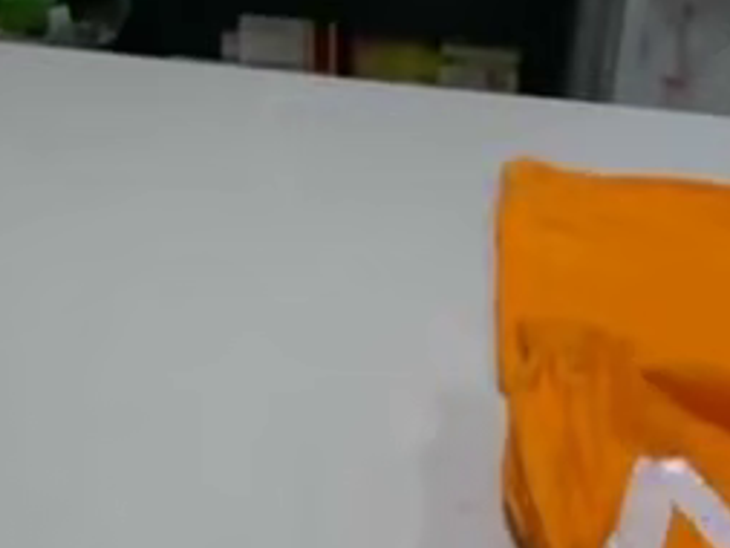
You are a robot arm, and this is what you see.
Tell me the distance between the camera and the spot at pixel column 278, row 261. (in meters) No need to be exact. approx. 0.38 metres
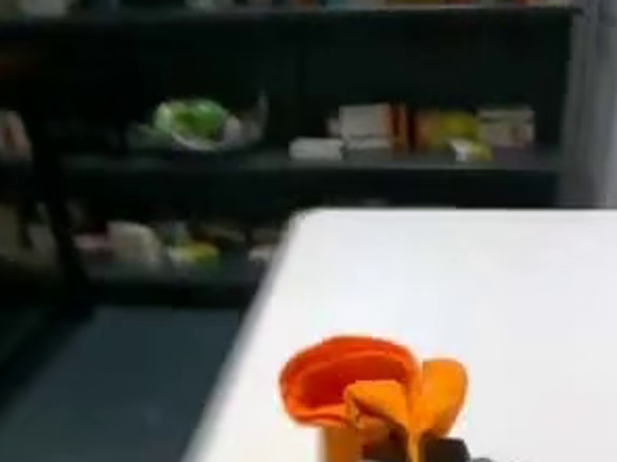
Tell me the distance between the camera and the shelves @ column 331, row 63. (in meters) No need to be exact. approx. 1.95 metres
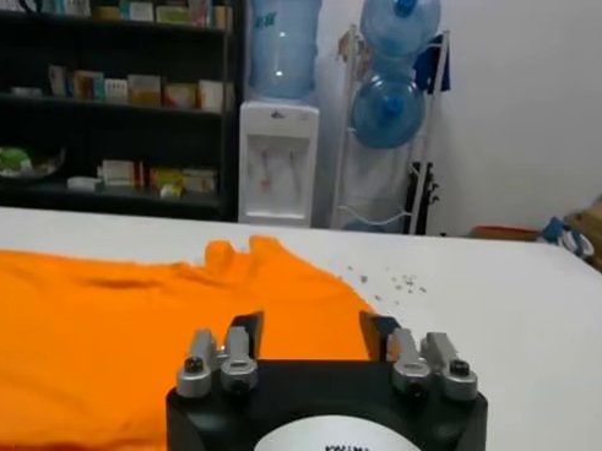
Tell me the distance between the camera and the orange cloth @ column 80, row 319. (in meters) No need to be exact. approx. 0.37 metres
